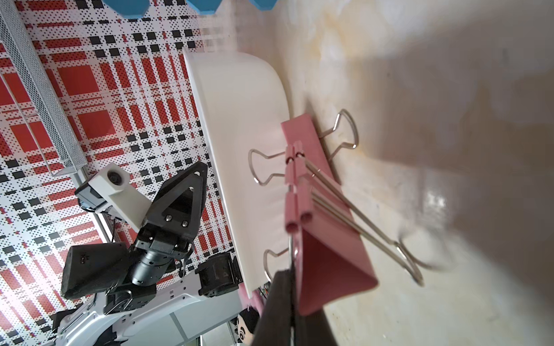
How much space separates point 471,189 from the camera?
0.221ft

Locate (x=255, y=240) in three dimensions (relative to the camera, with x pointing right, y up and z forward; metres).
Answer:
(-0.018, -0.055, 0.203)

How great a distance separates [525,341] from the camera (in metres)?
0.066

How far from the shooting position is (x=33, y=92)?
58.9 cm

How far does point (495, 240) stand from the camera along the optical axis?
0.214ft

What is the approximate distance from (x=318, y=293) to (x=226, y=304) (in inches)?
51.73

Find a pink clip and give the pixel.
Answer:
(332,258)

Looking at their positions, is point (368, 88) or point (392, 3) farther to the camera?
point (368, 88)

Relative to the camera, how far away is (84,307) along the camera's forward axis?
0.437m

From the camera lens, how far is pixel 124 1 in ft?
0.394

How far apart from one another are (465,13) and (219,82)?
129 mm

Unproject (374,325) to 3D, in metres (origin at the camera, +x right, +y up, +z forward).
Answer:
(0.064, -0.092, 0.147)

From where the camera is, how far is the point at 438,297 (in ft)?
0.303

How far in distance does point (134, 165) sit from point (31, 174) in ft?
0.789

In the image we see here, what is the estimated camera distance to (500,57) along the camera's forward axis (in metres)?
0.052

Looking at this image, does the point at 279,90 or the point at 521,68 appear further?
the point at 279,90

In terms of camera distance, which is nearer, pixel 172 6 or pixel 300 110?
pixel 300 110

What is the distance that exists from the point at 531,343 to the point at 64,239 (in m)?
1.016
